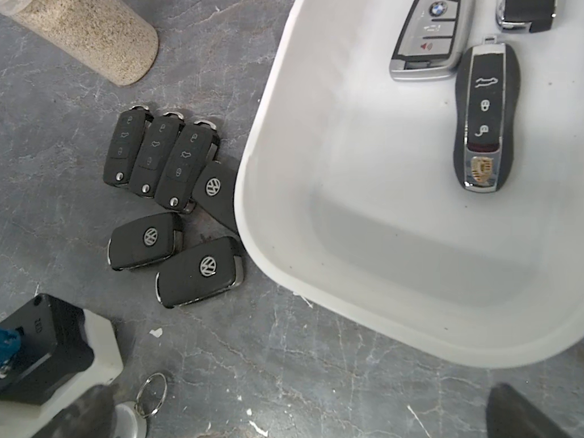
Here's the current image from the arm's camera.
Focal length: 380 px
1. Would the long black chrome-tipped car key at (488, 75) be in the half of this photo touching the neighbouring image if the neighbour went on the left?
No.
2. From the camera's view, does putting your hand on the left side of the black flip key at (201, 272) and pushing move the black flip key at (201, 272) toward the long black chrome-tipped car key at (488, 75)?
Yes.
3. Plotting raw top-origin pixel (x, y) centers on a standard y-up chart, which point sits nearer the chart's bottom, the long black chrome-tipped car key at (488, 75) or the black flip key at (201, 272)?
The long black chrome-tipped car key.
